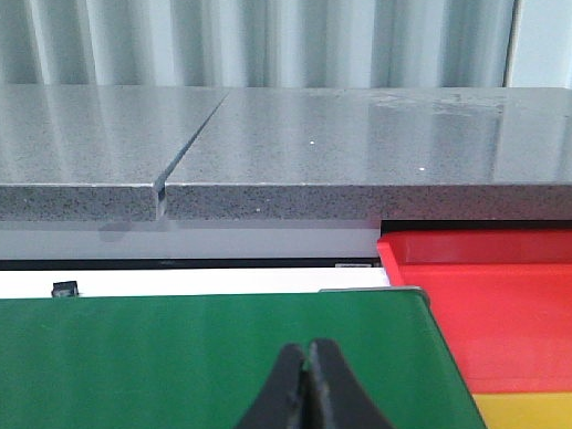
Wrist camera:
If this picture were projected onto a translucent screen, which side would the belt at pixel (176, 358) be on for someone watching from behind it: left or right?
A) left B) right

B)

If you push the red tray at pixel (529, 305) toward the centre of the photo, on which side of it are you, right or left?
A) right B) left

A)

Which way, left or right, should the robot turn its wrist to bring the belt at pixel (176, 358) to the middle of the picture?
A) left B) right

A)

